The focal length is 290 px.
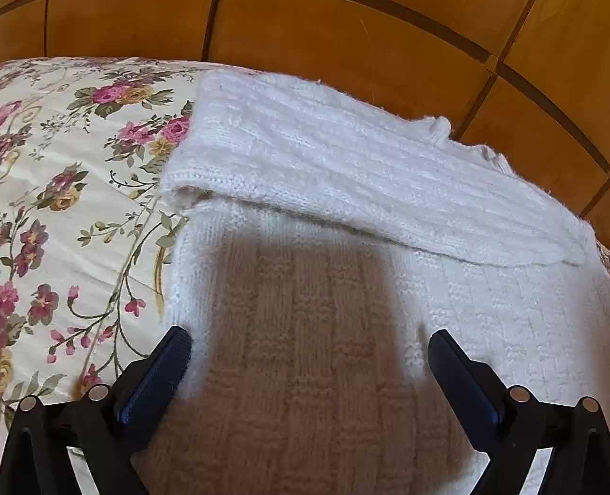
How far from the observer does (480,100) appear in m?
0.35

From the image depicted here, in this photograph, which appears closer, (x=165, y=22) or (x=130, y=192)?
(x=130, y=192)

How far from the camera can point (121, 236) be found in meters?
0.13

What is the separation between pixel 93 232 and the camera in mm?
127

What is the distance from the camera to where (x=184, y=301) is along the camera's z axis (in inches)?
4.83

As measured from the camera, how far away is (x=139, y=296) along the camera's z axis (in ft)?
0.39

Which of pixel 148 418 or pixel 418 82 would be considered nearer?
pixel 148 418

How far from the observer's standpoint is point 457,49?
0.30 meters

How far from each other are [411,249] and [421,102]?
1.043 ft

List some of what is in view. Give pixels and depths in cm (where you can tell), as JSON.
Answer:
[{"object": "floral bedspread", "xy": [25, 230]}, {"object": "wooden panelled wardrobe", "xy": [358, 21], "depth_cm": 30.4}, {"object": "white knitted sweater", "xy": [477, 315]}]

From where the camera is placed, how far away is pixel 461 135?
1.328ft

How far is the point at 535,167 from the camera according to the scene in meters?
0.41

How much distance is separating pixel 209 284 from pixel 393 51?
0.39 metres

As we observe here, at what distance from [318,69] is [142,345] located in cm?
40.9

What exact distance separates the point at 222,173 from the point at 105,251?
74 millimetres

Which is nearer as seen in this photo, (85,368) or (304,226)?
(85,368)

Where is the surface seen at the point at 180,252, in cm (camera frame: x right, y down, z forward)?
(-6.3, 0.3, 13.9)

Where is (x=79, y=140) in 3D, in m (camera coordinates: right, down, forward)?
(-0.167, -0.079, 0.158)
